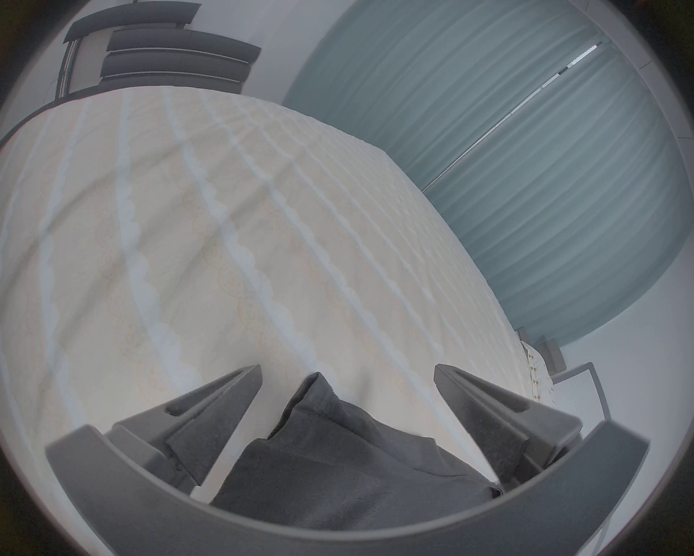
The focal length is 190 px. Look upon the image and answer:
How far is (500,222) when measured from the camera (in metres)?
0.989

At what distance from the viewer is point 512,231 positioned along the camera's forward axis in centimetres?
96.6

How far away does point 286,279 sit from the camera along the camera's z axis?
15.5cm

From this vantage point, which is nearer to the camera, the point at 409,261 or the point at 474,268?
the point at 409,261

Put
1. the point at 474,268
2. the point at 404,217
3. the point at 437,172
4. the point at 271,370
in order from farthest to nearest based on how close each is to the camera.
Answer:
the point at 437,172 → the point at 474,268 → the point at 404,217 → the point at 271,370

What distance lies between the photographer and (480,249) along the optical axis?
3.708 feet

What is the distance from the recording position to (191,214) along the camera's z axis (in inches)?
4.89

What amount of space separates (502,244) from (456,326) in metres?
1.143

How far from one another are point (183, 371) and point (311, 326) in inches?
3.75

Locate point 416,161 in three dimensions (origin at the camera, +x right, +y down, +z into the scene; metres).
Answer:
(0.477, -0.797, 1.118)

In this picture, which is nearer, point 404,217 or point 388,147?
point 404,217

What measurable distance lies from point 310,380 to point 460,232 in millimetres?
1375

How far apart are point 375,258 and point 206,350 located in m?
0.218

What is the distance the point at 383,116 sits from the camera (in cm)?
108.3

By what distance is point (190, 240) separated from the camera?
11.6 centimetres

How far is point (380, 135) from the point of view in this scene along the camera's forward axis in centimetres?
115.5

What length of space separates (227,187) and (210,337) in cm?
14.8

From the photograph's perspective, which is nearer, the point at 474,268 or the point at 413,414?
the point at 413,414

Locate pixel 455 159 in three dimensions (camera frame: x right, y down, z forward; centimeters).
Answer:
(70.2, -76.9, 98.3)

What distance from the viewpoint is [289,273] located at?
0.160 m

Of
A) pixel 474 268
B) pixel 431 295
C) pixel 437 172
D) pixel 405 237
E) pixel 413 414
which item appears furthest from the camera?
pixel 437 172

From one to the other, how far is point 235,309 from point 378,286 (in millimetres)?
161

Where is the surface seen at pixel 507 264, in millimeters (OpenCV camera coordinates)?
(1118, -96, 1057)
